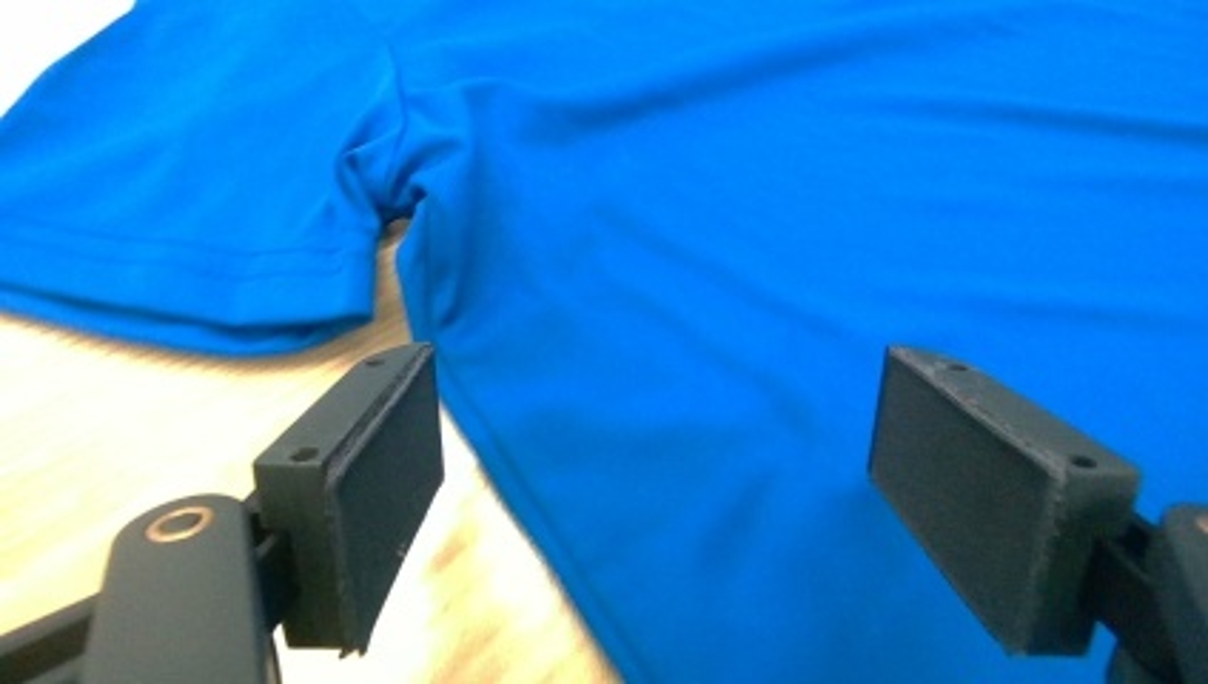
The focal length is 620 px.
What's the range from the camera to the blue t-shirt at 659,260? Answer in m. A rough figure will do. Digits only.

0.15

